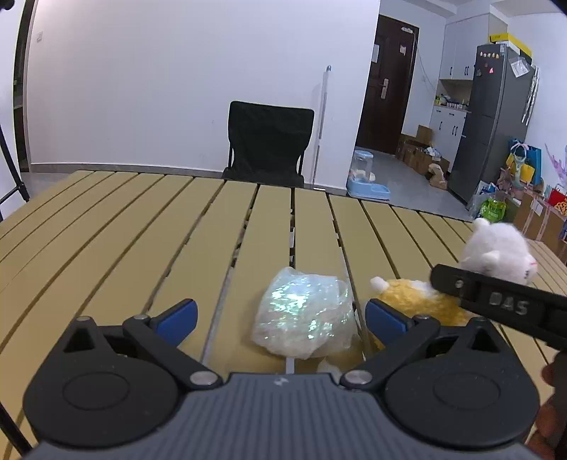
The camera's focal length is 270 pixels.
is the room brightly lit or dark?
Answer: brightly lit
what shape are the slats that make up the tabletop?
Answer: long and straight
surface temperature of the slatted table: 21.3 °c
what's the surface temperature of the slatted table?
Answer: the slatted table's surface is at 21.3 °c.
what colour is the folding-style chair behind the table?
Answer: the chair is black.
Can you tell how far the plastic wad located at (304, 316) is from the camera? Use cm. Answer in JSON.
Answer: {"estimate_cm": 15.4}
